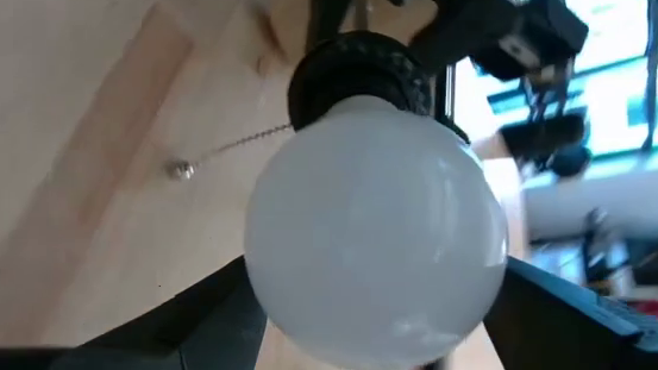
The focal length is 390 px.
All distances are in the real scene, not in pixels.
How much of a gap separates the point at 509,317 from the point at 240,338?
60 millimetres

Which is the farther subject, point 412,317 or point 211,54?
point 211,54

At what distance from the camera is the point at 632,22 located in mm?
3001

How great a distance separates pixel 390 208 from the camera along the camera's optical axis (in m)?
0.07

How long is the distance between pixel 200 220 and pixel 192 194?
17mm

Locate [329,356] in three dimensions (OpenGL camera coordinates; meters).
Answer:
(0.000, -0.035, -0.078)

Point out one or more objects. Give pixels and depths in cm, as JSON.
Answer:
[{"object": "socket", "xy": [356, 70], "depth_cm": 14.8}]

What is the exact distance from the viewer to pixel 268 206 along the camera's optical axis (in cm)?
7.7

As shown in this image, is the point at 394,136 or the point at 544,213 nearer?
the point at 394,136

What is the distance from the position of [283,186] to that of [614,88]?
4.09 m

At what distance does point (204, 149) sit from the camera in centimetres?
24.8

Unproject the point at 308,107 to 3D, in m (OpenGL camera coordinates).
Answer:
(-0.008, 0.030, -0.153)

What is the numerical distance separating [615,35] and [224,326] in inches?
157.70

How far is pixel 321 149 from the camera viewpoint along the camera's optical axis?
76mm

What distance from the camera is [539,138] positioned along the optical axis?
4.370ft

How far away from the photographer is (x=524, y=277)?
0.08 meters

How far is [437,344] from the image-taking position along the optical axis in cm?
7.6

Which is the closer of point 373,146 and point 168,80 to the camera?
point 373,146
